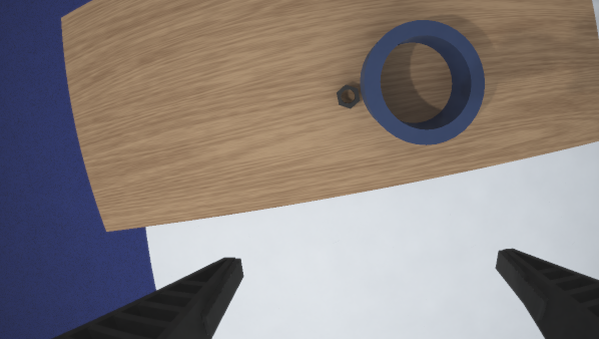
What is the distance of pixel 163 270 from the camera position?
14.64 inches

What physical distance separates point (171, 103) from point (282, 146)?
12.3 cm

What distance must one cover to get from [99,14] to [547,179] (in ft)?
1.758

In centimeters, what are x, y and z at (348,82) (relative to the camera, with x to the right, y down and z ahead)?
(4.3, -7.9, 29.3)

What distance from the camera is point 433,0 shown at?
0.263 metres

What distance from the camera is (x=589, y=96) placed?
0.261 metres

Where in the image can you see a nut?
(354,101)

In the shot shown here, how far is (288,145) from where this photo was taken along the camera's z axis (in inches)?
12.34

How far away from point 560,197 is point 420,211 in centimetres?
17.7

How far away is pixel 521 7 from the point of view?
25.1 centimetres

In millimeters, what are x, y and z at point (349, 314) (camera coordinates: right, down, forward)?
(53, 169, 359)

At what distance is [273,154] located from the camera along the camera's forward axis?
317mm

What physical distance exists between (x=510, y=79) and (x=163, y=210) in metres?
0.389

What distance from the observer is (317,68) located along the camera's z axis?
0.293 metres

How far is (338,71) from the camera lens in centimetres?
29.1
